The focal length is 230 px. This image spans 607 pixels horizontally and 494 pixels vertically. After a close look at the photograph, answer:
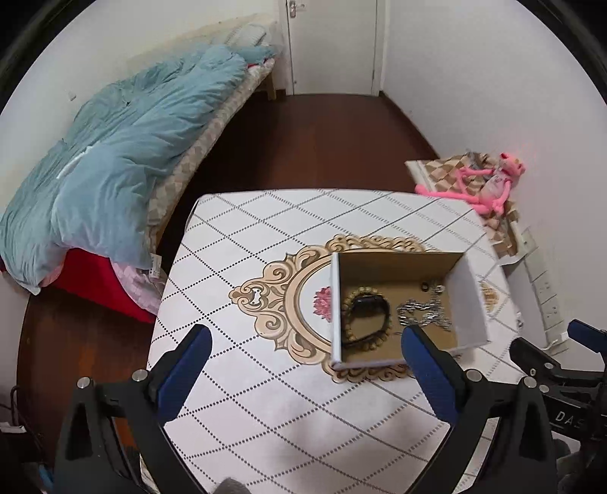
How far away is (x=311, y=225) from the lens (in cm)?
37.0

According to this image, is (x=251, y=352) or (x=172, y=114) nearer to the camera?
(x=251, y=352)

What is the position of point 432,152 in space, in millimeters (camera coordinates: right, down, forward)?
(784, -647, 1170)

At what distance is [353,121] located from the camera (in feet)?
4.943

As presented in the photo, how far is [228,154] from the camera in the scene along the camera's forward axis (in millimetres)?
1305

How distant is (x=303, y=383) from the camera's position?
0.243 m

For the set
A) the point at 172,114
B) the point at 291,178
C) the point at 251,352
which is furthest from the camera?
the point at 291,178

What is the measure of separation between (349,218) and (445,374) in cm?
32.6

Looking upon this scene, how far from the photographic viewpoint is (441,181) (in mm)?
746

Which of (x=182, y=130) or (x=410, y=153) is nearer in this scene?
(x=182, y=130)

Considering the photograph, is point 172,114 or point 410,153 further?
point 410,153

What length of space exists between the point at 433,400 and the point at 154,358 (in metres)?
0.331

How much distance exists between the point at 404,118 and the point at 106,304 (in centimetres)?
207.7

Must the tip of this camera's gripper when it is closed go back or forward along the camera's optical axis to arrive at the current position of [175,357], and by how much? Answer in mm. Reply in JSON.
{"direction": "back", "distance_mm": 51}

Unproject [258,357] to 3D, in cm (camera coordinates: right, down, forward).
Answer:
(-5.7, 12.1, 26.2)

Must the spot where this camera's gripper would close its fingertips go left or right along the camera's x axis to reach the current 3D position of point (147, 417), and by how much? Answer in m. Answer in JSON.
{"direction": "left", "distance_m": 0.047}

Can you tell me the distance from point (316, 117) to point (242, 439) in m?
1.865

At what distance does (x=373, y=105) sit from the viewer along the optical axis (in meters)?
1.742

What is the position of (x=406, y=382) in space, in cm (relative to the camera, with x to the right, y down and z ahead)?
(12.3, 15.1, 23.4)

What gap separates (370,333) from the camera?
25.4 cm

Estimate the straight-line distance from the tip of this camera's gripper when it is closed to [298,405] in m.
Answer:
0.166

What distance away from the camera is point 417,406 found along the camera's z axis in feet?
0.706

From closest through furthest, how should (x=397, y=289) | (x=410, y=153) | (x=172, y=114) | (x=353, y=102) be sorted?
(x=397, y=289)
(x=172, y=114)
(x=410, y=153)
(x=353, y=102)

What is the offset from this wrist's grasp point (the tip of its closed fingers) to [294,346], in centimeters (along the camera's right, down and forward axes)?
(-1.3, 7.2, 13.8)

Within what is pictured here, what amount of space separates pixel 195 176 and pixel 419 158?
4.489 feet

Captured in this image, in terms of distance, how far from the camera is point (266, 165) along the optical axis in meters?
1.207

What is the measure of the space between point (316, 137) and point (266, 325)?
54.66 inches
